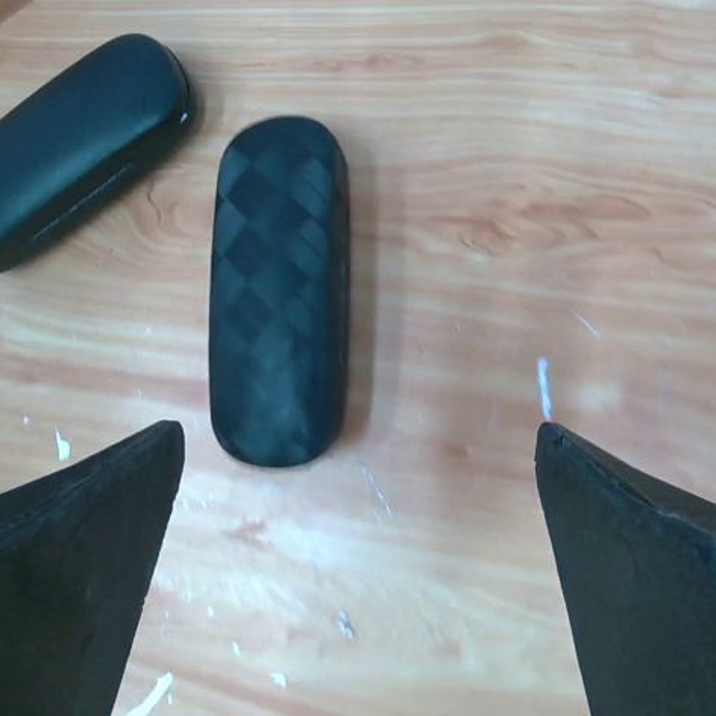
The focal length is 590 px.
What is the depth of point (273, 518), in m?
0.29
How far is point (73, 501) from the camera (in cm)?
9.7
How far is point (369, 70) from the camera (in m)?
0.29
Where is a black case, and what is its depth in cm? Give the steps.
Position in the image: (72, 147)
Endpoints: (21, 104), (97, 208)
Size in the image = sqrt((97 - 21)^2 + (208 - 104)^2) = 129 px
Real size: about 6.3 cm
Depth = focal length * real size / size in the image = 590 * 6.3 / 129 = 28.8 cm
